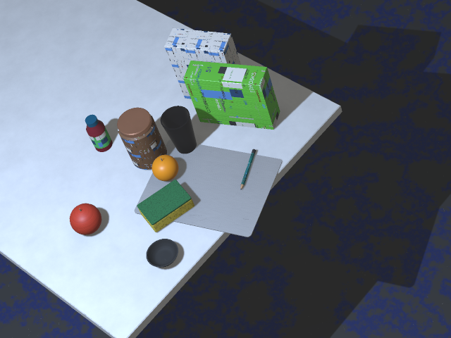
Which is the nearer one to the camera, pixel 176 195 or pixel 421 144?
pixel 176 195

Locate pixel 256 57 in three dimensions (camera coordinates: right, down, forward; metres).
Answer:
(0.105, -0.375, 3.822)

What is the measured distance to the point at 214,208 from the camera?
2672 millimetres

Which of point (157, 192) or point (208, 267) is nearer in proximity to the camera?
point (157, 192)

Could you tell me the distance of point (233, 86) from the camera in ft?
8.780

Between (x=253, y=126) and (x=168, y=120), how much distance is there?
0.690 ft

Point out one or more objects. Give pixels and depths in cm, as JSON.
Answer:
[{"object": "bowl", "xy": [162, 253], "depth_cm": 262.8}, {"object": "jar", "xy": [141, 137], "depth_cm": 268.4}]

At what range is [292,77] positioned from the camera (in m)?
3.736

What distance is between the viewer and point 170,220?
2.669 m

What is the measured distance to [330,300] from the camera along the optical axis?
3.215 metres

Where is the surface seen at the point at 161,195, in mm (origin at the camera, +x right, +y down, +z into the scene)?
(-152, 62, 2682)

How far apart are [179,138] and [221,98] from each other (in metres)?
0.139

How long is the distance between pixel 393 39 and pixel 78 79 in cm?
119.6

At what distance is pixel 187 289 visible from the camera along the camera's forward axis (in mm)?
3344

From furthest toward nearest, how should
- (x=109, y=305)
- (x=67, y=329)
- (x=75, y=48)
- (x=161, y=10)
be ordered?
(x=161, y=10) → (x=67, y=329) → (x=75, y=48) → (x=109, y=305)

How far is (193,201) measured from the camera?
8.853 ft

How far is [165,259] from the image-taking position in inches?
102.97

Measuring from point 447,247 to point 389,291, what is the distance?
213mm
